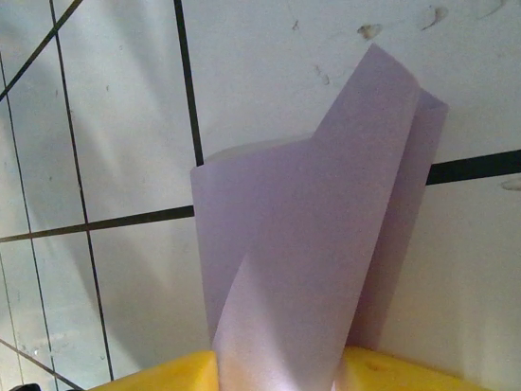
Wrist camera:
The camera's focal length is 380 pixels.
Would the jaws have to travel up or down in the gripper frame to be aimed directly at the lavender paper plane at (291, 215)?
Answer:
up
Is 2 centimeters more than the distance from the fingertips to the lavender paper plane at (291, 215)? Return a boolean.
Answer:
false
